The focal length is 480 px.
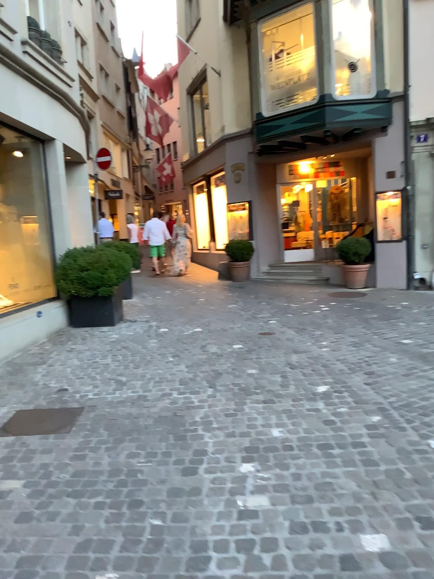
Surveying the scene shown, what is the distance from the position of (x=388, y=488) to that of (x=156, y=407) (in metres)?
1.79

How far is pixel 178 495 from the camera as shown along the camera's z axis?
2396mm

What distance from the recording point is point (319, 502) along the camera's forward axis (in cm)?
227

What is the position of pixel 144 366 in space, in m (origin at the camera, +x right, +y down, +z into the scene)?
(-0.70, 0.81, 4.69)

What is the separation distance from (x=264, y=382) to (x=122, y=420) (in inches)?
52.0

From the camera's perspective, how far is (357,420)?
321cm

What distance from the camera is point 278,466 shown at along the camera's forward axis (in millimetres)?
2648

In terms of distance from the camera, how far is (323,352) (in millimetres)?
4992

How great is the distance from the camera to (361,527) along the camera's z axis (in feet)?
6.77

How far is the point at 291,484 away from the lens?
245 cm

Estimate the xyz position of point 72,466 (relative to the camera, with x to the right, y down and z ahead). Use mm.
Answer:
(-816, 1038, 2727)

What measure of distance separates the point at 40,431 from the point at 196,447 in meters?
1.10

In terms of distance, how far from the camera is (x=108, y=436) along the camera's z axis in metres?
3.12

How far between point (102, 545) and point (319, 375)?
2657mm

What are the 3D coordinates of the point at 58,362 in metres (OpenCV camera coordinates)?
(-1.60, 0.80, 4.88)

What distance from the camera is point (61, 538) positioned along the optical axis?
2.05 metres
